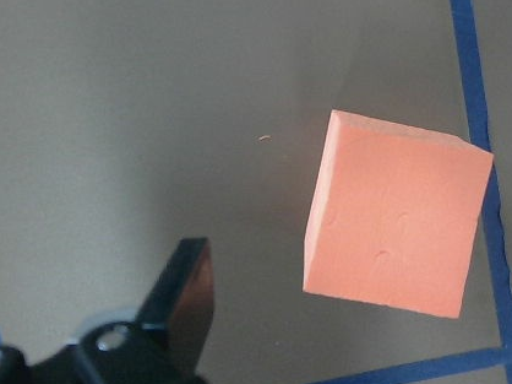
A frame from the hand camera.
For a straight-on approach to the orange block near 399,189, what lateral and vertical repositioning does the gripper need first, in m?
right 0.009 and up 0.000
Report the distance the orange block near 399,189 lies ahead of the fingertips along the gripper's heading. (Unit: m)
0.052
